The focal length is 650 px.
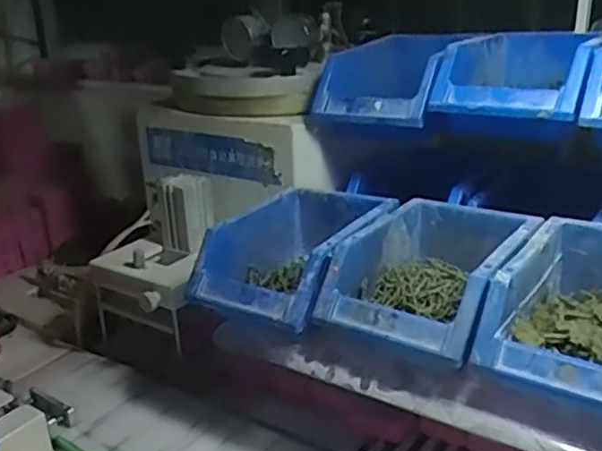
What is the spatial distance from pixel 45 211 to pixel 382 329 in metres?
0.654

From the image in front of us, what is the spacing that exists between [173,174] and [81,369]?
236 millimetres

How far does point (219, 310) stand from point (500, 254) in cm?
23.2

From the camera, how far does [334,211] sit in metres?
0.646

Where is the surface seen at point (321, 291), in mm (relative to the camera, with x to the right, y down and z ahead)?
(16, 52, 511)

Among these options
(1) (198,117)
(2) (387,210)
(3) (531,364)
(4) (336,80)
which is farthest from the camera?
(1) (198,117)

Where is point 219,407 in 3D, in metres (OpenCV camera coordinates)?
(-0.081, 0.179, 0.637)

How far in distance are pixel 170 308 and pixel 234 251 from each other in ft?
0.351

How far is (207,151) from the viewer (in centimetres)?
76.8

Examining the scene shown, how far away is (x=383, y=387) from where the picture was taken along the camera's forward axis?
48.0 cm

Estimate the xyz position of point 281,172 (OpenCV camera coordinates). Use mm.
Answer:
(-21, -57, 698)

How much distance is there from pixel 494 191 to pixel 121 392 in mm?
423

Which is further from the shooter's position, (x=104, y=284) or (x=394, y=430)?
(x=104, y=284)

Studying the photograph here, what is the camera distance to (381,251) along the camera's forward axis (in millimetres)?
563

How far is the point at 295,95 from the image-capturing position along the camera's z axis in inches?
28.47

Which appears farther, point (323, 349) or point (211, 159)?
point (211, 159)

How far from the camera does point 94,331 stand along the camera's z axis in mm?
746

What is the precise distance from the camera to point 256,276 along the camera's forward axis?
24.50 inches

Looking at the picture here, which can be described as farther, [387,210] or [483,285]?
[387,210]

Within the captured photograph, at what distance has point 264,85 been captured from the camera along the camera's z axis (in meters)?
0.721

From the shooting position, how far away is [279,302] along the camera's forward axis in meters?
0.518

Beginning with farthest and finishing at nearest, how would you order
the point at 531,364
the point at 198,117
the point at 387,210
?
1. the point at 198,117
2. the point at 387,210
3. the point at 531,364

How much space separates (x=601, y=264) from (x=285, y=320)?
264mm
